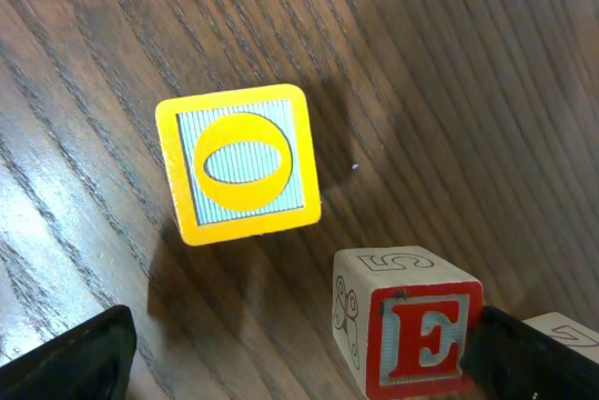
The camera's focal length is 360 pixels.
After rotating the photo 90 degrees counterclockwise, is the red-faced cube at (406, 309) higher or lower than the pale wooden cube at (552, 323)?
[a] higher
[b] lower
[b] lower
Suppose the lens is sharp at the distance of the pale wooden cube at (552, 323). Is the red-faced cube at (406, 309) blurry from being behind the focus or in front of the focus?
[a] in front of the focus
[b] behind the focus
[a] in front of the focus
What sign is the pale wooden cube at (552, 323)'s horizontal offset from centre if rightward counts as positive, negative or positive?
[a] negative
[b] positive
[b] positive
Should a centred tool travel away from or towards the right side of the frame to grab the red-faced cube at (406, 309)?
[a] towards
[b] away from
[a] towards
